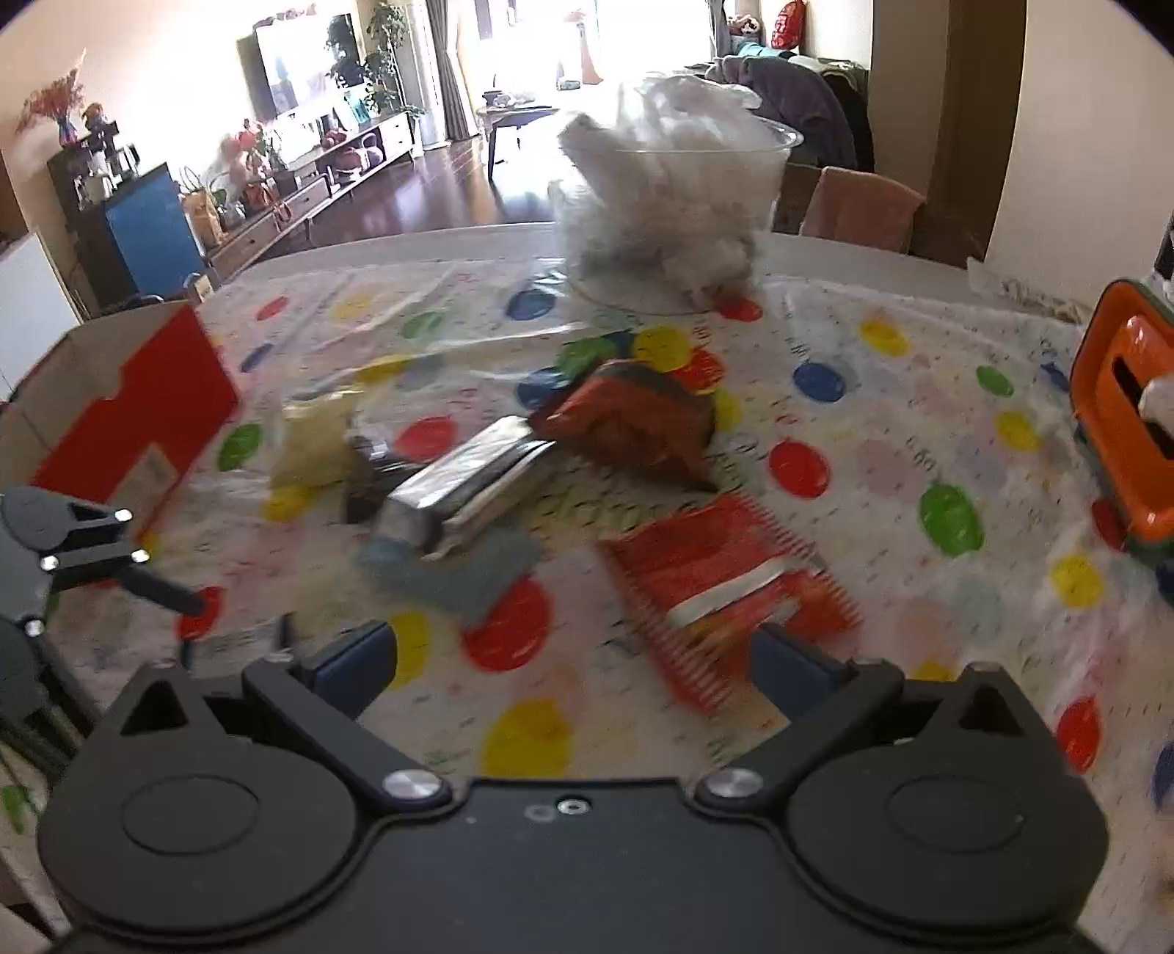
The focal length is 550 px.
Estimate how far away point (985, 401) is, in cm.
33.6
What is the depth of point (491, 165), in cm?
297.3
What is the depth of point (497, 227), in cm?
59.0
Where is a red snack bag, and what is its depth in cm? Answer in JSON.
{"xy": [698, 577], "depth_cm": 22.7}
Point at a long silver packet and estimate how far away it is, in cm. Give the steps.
Location: (483, 478)
Edge pixels: (395, 539), (544, 440)
Apparent span = √((544 - 395)² + (539 - 440)²) = 179 px
Actual span ≈ 9.8 cm
Distance from the camera = focal length · actual span / apparent span = 550 · 9.8 / 179 = 30.1 cm
